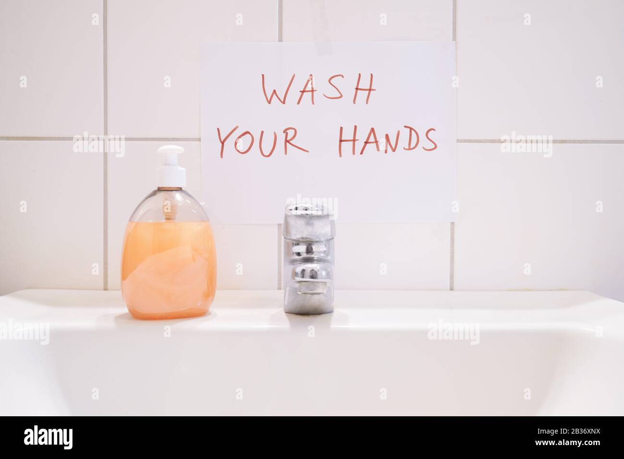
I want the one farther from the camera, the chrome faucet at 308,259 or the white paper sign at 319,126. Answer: white paper sign
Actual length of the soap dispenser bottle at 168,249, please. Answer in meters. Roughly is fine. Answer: 0.17
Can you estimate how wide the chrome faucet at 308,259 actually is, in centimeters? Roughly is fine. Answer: 5
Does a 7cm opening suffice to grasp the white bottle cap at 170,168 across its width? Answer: Yes
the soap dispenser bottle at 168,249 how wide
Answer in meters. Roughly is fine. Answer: 0.09
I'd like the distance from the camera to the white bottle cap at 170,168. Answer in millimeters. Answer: 622
